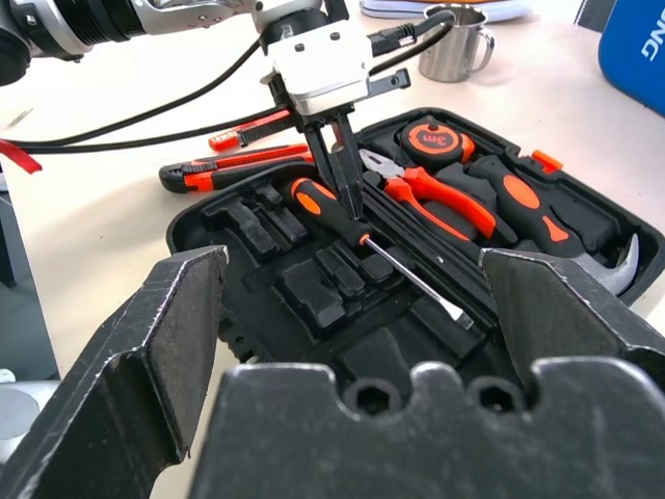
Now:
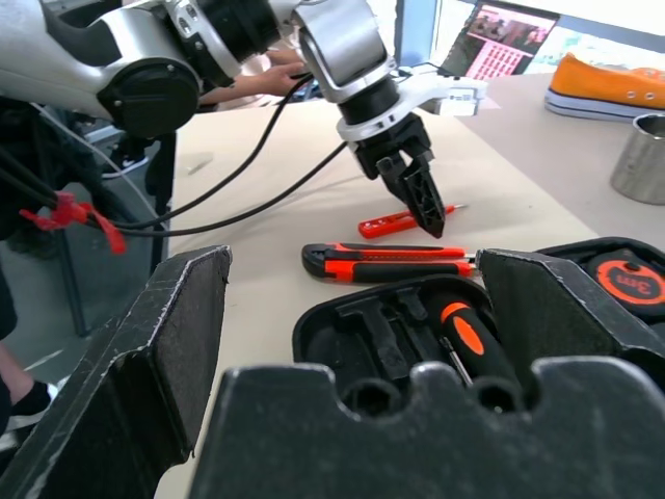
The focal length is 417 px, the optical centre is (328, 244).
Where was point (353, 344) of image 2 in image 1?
[225, 237]
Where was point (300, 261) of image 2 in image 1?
[159, 182]
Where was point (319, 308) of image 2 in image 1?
[186, 212]
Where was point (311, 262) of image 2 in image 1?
[170, 180]
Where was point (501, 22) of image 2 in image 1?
out of view
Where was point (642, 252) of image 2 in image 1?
[440, 116]
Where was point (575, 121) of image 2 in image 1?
[386, 21]
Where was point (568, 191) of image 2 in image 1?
hidden
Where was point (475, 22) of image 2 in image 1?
out of view
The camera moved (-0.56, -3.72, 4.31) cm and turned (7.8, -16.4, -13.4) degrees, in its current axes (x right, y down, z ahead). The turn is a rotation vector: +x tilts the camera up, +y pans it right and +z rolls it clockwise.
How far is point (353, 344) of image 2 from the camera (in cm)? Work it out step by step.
Same point in image 1: (225, 237)
Lens distortion: small
With the camera's turn undone = (225, 237) rotated by (-7.8, 16.4, 13.4) degrees = (343, 284)
Disparity in y = 284 - 344 = -60 px
Pixels from centre = 284 - 244 = 40 px
Depth = (focal length * move down - pixels from centre * move ahead) / disparity = (417 * (-3.72) - 40 * 4.31) / (-60) = (-1551.24 - 172.4) / (-60) = -1723.64 / (-60) = 28.7 cm
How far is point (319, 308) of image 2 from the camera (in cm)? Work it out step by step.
Same point in image 1: (186, 212)
Lens distortion: small
With the camera's turn undone = (186, 212) rotated by (-7.8, 16.4, 13.4) degrees = (314, 252)
Disparity in y = 252 - 308 = -56 px
Pixels from centre = 252 - 244 = 8 px
Depth = (focal length * move down - pixels from centre * move ahead) / disparity = (417 * (-3.72) - 8 * 4.31) / (-56) = (-1551.24 - 34.48) / (-56) = -1585.72 / (-56) = 28.3 cm
